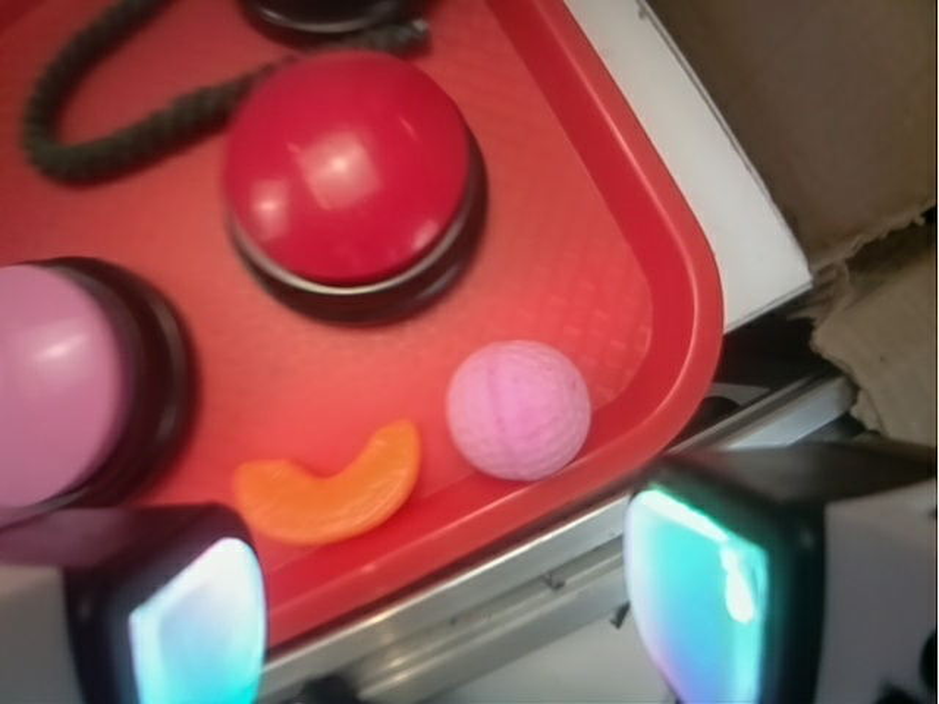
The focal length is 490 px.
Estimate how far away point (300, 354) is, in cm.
16.1
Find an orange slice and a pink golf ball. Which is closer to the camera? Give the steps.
Orange slice: at (295, 506), depth ≈ 14.6 cm
Pink golf ball: at (517, 395), depth ≈ 12.5 cm
Depths: 12.5 < 14.6
Closer: pink golf ball
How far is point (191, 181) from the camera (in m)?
0.169
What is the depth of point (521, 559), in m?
0.143
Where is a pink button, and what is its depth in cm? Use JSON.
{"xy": [63, 355], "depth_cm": 12.7}
